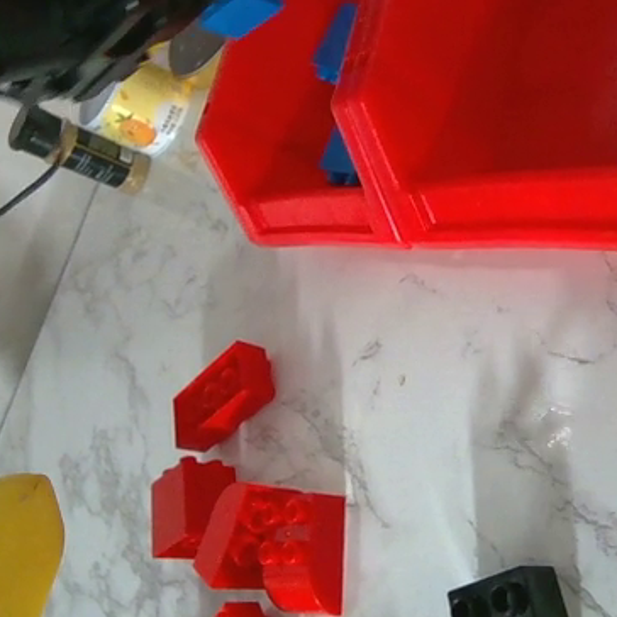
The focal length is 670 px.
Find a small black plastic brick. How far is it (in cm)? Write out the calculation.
Position in the image: (511, 614)
Opposite edges: (451, 611), (565, 611)
Apparent size = 565 - 451 = 114 px
Actual size ~ 3.5 cm
Distance = focal length * actual size / apparent size = 670 * 3.5 / 114 = 20.6 cm
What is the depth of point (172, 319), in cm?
46.2
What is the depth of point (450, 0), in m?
0.271
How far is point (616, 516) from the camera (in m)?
0.210
